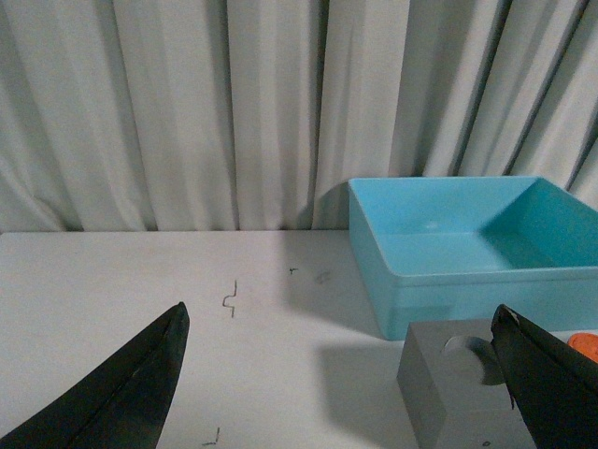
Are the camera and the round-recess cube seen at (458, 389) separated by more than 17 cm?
Yes
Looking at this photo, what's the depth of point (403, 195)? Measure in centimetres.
58.3
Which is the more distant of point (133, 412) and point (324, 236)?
point (324, 236)
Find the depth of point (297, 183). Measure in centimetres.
57.9
